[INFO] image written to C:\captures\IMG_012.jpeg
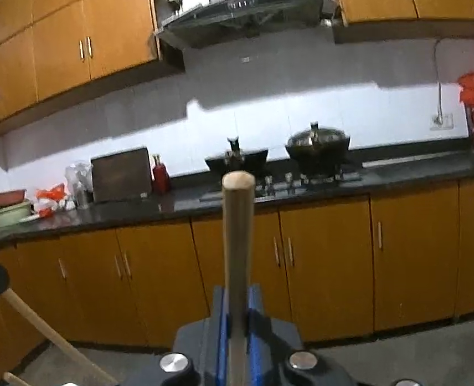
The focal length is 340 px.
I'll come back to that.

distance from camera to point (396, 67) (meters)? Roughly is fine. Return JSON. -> {"answer_m": 1.7}
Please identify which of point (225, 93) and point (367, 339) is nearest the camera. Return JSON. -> {"answer": "point (367, 339)"}
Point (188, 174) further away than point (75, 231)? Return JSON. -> {"answer": true}
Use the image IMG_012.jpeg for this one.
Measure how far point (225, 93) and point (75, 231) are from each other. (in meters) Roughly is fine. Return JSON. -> {"answer_m": 1.1}
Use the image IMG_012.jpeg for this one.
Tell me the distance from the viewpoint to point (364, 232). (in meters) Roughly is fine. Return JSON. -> {"answer_m": 1.3}
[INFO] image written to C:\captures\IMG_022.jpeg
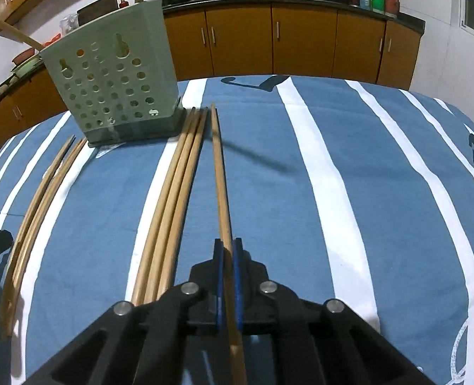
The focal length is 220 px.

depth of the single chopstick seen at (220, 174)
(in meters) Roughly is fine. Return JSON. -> {"answer_m": 0.2}
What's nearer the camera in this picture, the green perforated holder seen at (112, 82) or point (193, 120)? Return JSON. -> {"answer": "green perforated holder seen at (112, 82)"}
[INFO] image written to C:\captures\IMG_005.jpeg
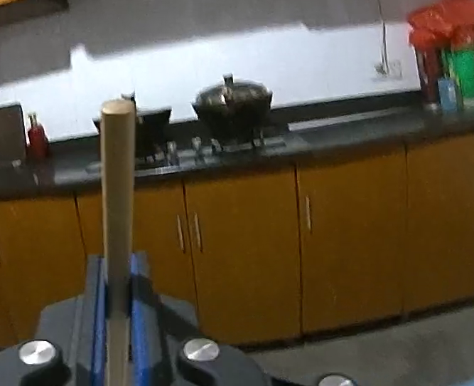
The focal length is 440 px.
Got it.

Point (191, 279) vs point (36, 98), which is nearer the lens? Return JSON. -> {"answer": "point (191, 279)"}
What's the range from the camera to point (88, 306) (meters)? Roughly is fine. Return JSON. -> {"answer_m": 0.1}
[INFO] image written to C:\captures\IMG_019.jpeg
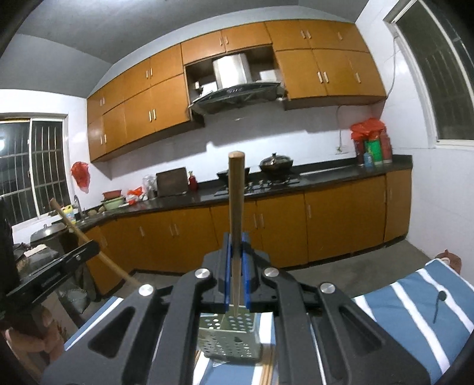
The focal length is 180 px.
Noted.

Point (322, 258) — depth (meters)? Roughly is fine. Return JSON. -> {"answer_m": 1.4}
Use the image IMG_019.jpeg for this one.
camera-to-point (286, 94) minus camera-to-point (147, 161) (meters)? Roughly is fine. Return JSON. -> {"answer_m": -0.7}
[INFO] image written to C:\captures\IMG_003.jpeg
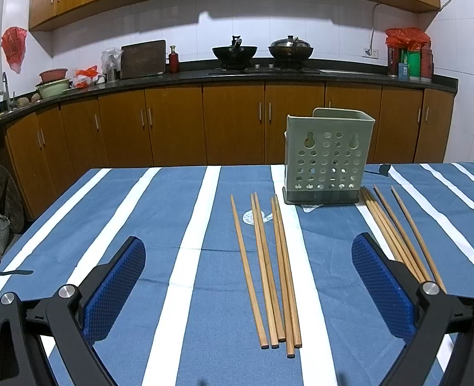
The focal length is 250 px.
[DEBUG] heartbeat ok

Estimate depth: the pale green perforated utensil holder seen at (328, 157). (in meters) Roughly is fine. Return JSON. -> {"answer_m": 0.4}
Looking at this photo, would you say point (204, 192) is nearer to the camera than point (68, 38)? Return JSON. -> {"answer": true}
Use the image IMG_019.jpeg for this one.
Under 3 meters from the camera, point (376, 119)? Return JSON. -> {"answer": true}
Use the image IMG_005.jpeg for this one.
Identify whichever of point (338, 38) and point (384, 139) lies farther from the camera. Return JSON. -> {"answer": "point (338, 38)"}
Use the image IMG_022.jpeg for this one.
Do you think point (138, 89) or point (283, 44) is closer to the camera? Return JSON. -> {"answer": "point (138, 89)"}
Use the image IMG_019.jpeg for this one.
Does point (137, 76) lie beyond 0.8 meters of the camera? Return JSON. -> {"answer": true}
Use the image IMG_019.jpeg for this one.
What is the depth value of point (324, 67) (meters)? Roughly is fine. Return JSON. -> {"answer_m": 1.3}
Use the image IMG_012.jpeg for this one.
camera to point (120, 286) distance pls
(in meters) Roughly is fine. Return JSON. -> {"answer_m": 1.6}
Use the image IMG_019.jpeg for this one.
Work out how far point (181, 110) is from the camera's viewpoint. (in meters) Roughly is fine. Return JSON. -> {"answer_m": 1.6}
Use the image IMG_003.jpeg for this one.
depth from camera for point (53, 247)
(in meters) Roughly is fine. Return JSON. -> {"answer_m": 0.3}
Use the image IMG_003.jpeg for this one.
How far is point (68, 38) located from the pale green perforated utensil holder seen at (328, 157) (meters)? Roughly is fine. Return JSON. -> {"answer_m": 2.6}
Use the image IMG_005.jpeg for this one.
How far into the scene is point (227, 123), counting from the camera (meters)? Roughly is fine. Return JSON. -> {"answer_m": 1.6}
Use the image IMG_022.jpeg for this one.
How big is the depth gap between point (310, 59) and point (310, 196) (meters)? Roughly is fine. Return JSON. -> {"answer_m": 1.0}
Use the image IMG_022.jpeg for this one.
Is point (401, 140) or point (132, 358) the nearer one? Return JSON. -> {"answer": "point (132, 358)"}
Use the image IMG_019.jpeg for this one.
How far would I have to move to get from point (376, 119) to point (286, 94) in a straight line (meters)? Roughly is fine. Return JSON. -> {"answer_m": 1.1}
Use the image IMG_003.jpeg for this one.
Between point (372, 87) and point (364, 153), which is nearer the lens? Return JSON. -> {"answer": "point (364, 153)"}
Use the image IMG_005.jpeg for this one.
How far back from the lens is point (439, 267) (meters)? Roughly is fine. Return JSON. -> {"answer_m": 1.6}
